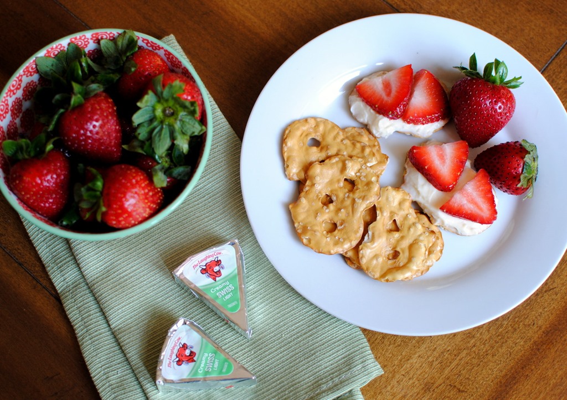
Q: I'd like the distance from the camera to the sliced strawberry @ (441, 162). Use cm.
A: Approximately 41.0 cm.
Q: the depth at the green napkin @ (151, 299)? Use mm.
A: That's 408 mm.
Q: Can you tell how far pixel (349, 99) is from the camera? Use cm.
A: Roughly 42.7 cm.
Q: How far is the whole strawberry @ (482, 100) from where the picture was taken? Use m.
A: 0.403 m, roughly.
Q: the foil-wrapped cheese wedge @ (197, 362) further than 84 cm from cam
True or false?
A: False
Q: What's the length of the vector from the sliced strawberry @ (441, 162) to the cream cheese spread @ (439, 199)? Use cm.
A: 2.2 cm
